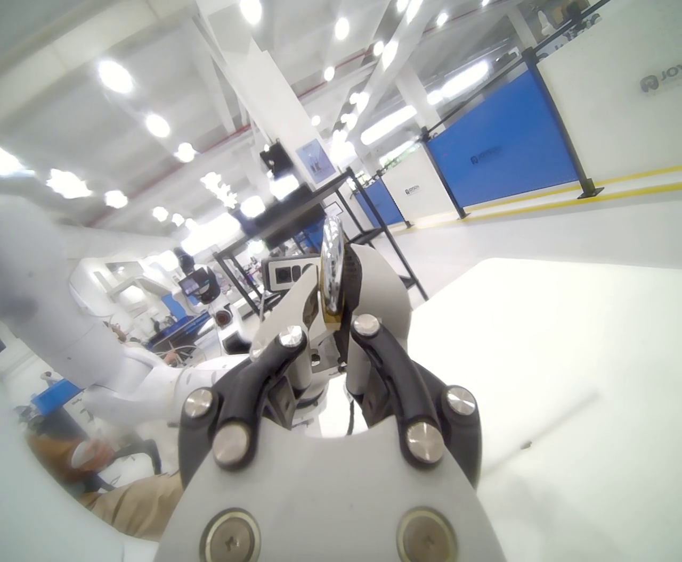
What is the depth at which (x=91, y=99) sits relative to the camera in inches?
101.46

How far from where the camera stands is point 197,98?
3.510 metres

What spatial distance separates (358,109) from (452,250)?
4.358 m

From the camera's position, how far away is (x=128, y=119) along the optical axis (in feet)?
10.320

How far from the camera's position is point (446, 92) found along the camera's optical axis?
5216mm

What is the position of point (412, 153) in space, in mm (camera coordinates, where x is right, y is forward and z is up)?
(911, 3228, 1460)

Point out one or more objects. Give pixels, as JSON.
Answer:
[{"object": "lock", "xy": [331, 240]}]

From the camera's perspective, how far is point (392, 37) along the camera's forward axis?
13.286 ft

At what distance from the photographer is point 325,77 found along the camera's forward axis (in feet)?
14.545

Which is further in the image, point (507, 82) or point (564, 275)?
point (507, 82)

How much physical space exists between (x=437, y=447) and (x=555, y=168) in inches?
104.13

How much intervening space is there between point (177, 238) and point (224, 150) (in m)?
2.475

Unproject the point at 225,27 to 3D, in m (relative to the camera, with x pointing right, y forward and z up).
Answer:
(-1.069, 2.203, 2.218)

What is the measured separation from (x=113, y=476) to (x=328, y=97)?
249.62 inches

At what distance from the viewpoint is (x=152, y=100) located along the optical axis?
308.5 centimetres

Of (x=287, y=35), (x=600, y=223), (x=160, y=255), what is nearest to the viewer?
(x=600, y=223)

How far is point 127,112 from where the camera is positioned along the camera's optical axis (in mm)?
3002

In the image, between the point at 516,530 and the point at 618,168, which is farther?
the point at 618,168
